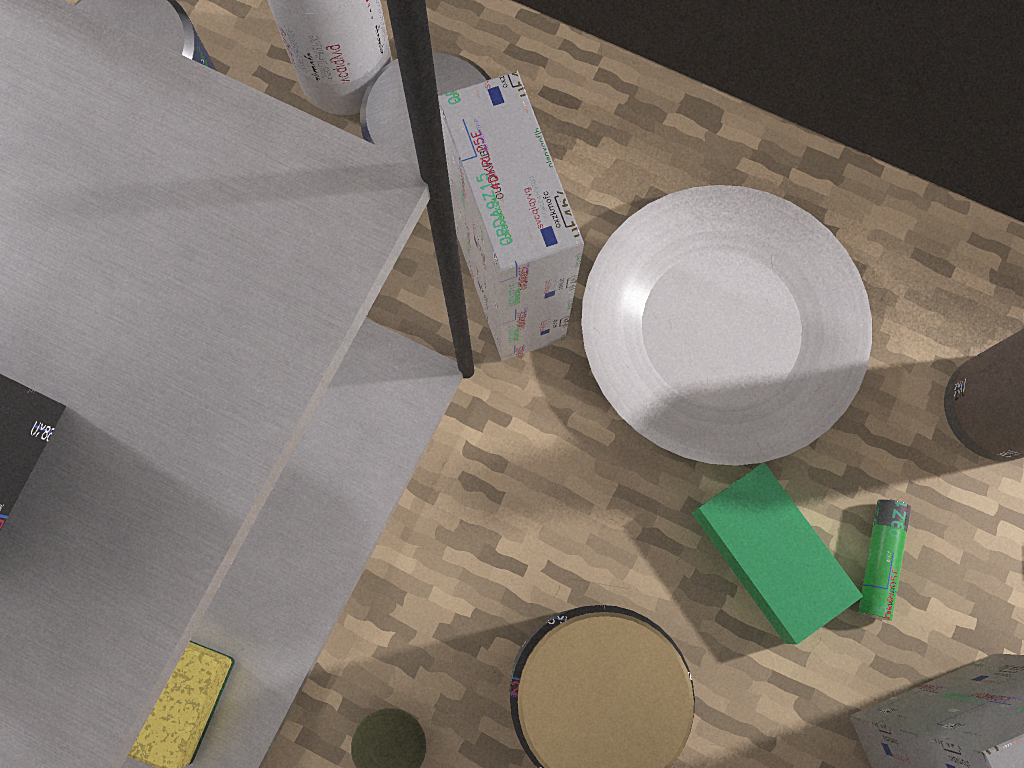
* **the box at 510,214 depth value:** 482 mm
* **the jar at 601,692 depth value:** 492 mm
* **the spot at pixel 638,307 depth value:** 643 mm
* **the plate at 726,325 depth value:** 643 mm
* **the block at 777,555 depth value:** 592 mm
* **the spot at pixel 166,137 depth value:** 360 mm
